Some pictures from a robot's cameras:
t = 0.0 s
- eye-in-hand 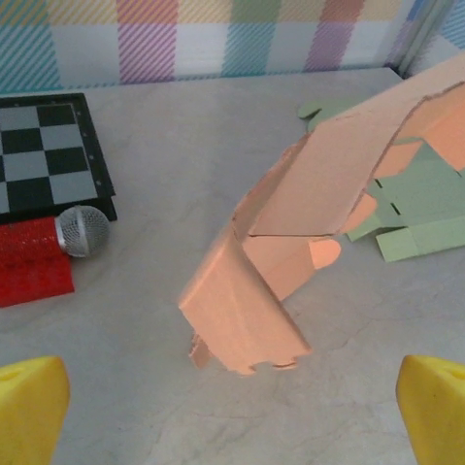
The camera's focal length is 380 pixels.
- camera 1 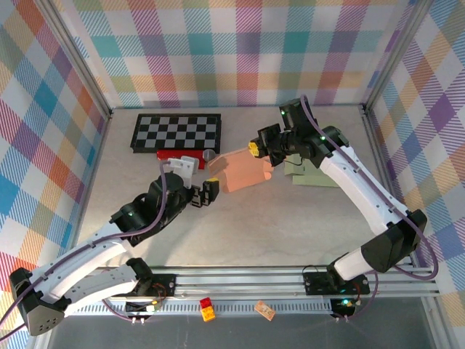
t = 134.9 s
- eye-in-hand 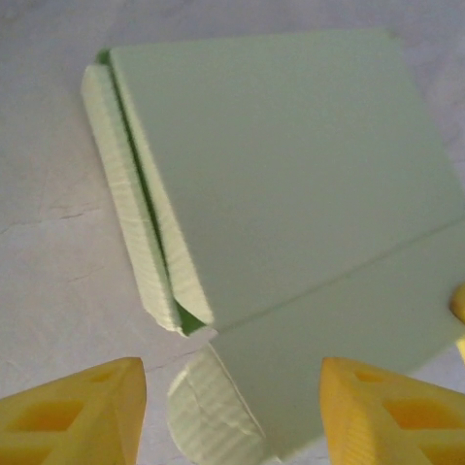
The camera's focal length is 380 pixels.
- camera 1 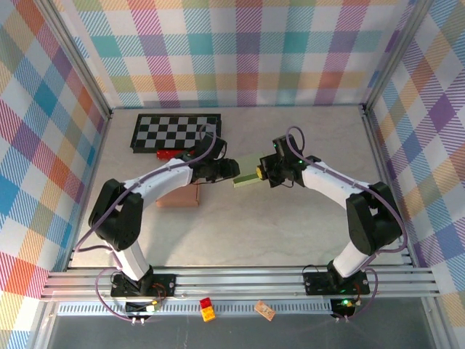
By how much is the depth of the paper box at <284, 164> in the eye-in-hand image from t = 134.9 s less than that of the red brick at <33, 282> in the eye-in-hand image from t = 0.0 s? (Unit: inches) 7.5 inches
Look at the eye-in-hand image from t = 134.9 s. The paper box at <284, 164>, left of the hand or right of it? right
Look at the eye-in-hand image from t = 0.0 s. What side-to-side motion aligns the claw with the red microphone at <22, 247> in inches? left: 7.3 inches
